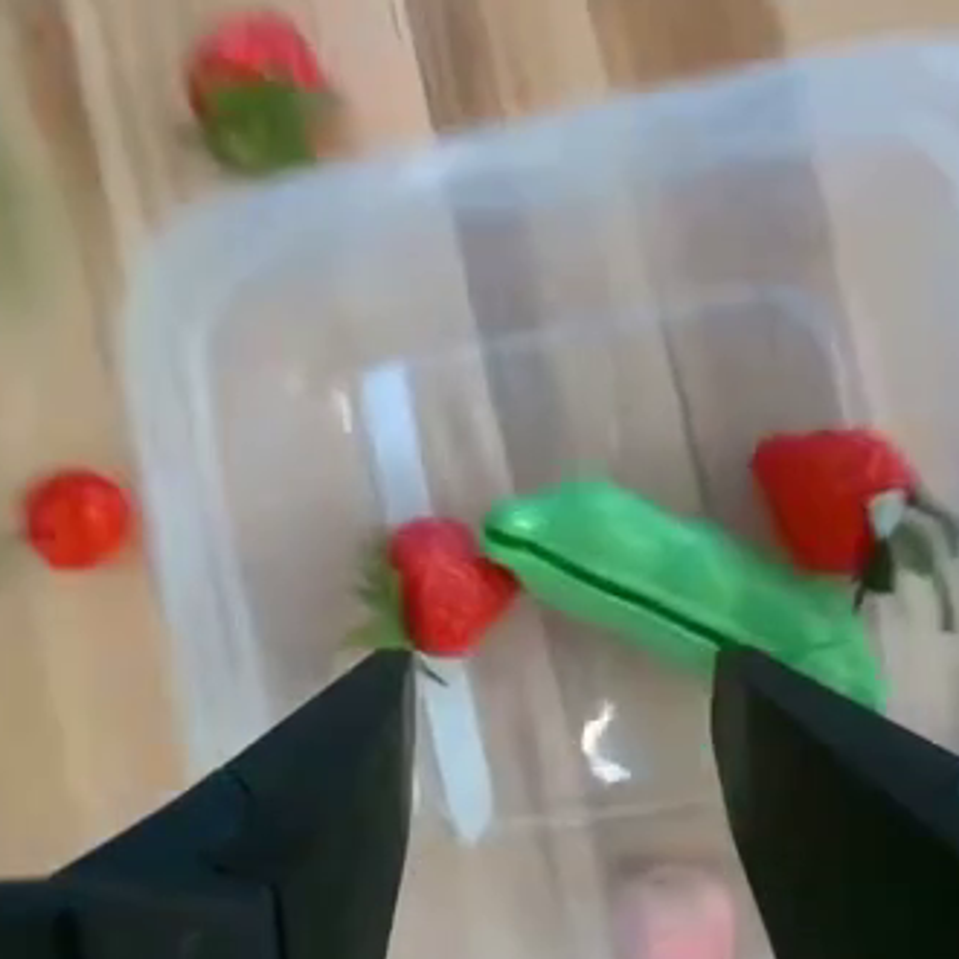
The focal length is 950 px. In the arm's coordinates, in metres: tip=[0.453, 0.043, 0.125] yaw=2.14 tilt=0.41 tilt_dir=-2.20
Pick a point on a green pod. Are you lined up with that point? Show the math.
Green pod: pixel (672, 591)
Where the gripper would land: (601, 621)
Offset right in the picture ≈ 0.015 m
Offset up in the picture ≈ 0.007 m
Picture right, in the arm's axes = (cos(yaw), sin(yaw)) = (cos(2.14), sin(2.14)) = (-0.539, 0.842)
Picture up, in the arm's axes = (-sin(yaw), cos(yaw)) = (-0.842, -0.539)
Move = offset right × picture right + offset up × picture up = 0.015 × (-0.539, 0.842) + 0.007 × (-0.842, -0.539) = (-0.014, 0.009) m
Goal = tip + move = (0.453, 0.043) + (-0.014, 0.009) = (0.439, 0.052) m
Distance to move = √((-0.014)² + 0.009²) = 0.017 m
Lined up (within 0.02 m)? 0.017 < 0.02, so yes
